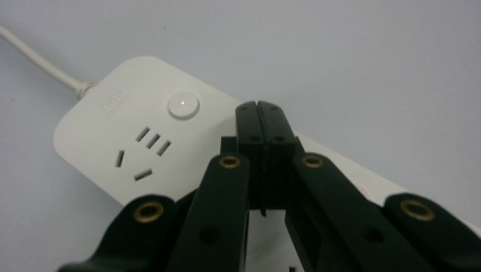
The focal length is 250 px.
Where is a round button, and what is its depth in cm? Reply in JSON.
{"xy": [184, 101], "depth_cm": 11.6}
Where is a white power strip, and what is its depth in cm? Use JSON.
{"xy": [138, 134], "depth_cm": 11.1}
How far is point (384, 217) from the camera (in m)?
0.055
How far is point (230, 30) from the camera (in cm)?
18.5
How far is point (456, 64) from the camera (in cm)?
16.8
